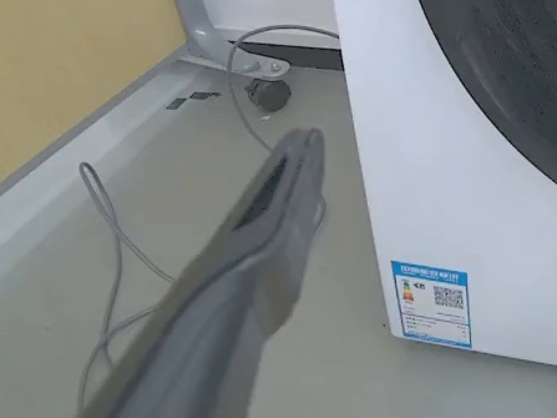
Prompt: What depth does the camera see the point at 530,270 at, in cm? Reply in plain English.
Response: Looking through the camera, the point at 530,270 is about 47.2 centimetres away.

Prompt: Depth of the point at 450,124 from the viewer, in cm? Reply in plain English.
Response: The distance from the camera to the point at 450,124 is 40.7 centimetres.

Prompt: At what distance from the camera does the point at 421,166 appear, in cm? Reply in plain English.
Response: Looking through the camera, the point at 421,166 is about 44.8 centimetres away.

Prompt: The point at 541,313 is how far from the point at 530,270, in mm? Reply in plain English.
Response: The Euclidean distance from the point at 530,270 to the point at 541,313 measures 55 millimetres.

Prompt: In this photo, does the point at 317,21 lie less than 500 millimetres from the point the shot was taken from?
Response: No

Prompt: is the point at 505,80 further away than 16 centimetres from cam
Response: Yes

